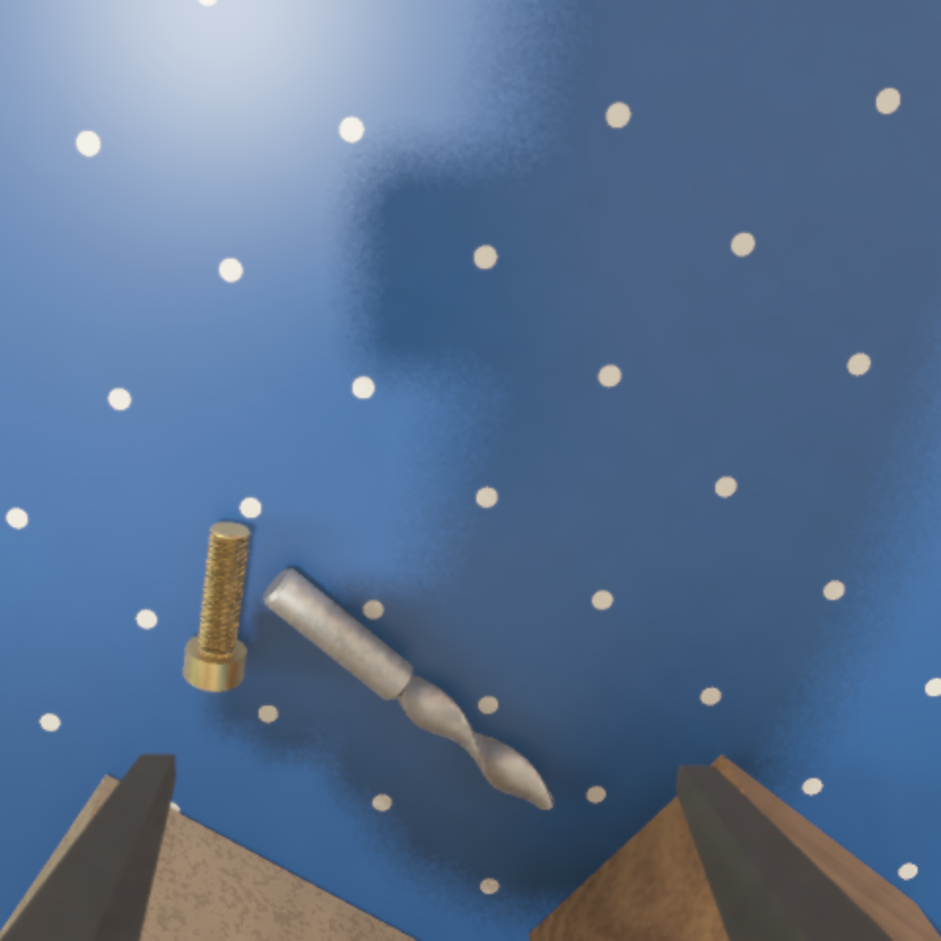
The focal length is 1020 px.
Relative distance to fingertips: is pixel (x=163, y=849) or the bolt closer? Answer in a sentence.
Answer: Weighing pixel (x=163, y=849) against the bolt, the one closer to the hand is the bolt.
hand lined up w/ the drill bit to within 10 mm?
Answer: no
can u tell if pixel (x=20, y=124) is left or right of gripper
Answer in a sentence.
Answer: The lateral correction needed for pixel (x=20, y=124) is to the left.
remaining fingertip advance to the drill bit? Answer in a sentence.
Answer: The fingertips would draw even with the drill bit after a forward move of 61 mm.
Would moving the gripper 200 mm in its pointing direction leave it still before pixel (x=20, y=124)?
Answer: no
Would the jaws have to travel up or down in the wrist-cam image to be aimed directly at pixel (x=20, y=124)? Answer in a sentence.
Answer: From the wrist cam's viewpoint, getting the tool on pixel (x=20, y=124) means going up.
